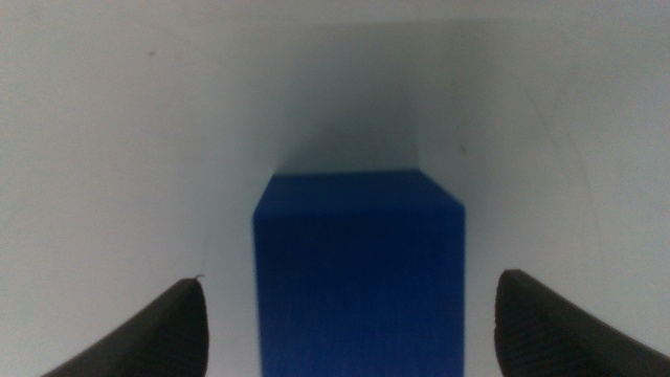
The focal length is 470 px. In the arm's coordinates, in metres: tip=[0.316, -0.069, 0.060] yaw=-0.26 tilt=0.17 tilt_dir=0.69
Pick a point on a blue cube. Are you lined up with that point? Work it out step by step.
Blue cube: at (359, 273)
Spot straight below the gripper: (350, 312)
Error right in the picture: about 0.002 m
Error up in the picture: about 0.011 m
Picture right, in the arm's axes = (cos(yaw), sin(yaw)) = (cos(-0.26), sin(-0.26)) = (0.966, -0.257)
Picture up, in the arm's axes = (-sin(yaw), cos(yaw)) = (0.257, 0.966)
Move = error right * picture right + error up * picture up = 0.002 * (0.966, -0.257) + 0.011 * (0.257, 0.966) = (0.005, 0.010) m
New position = tip + move = (0.316, -0.069) + (0.005, 0.010) = (0.321, -0.059) m
Distance to move = sqrt(0.005^2 + 0.010^2) = 0.011 m
Lined up (within 0.02 m)? 0.011 < 0.02, so yes
